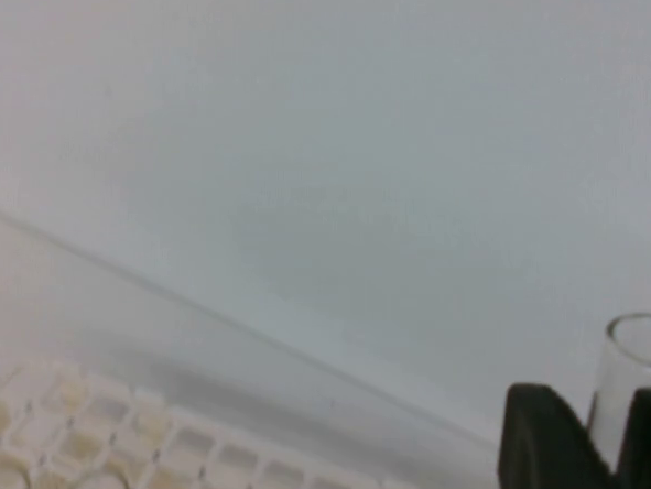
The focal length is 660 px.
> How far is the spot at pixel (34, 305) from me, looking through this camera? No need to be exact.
43 cm
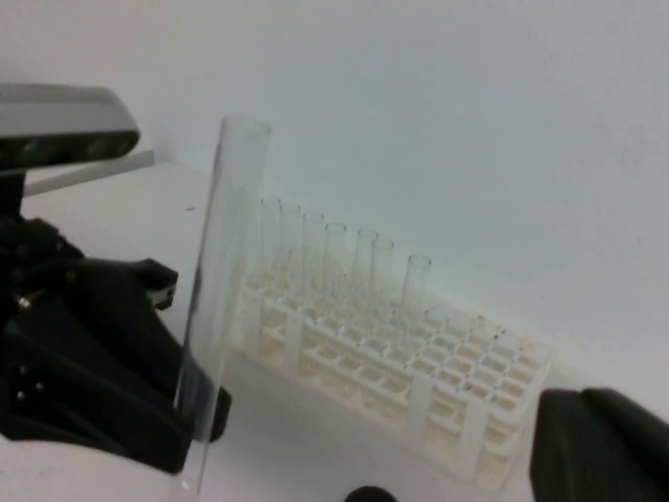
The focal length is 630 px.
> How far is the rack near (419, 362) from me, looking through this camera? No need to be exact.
46 cm
